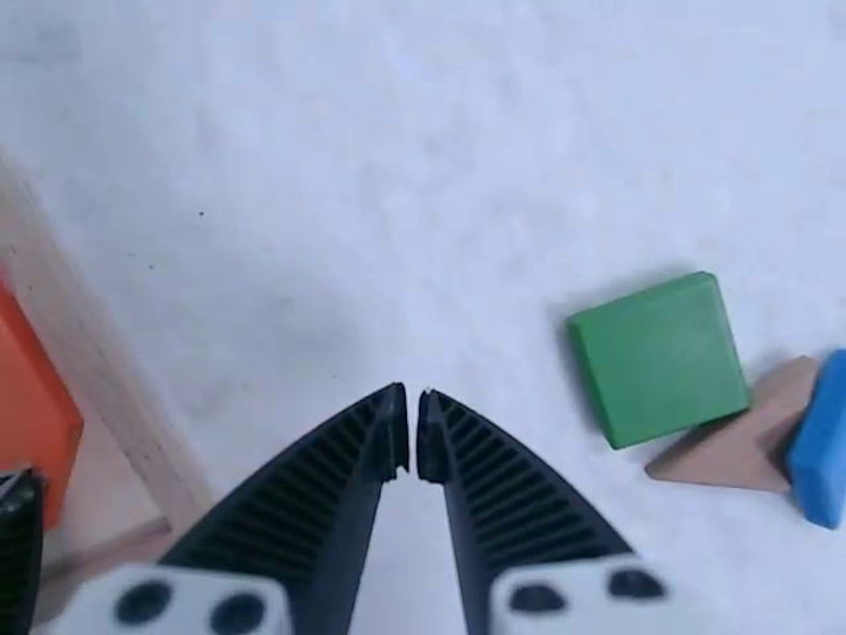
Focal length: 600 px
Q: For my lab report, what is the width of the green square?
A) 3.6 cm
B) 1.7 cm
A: A) 3.6 cm
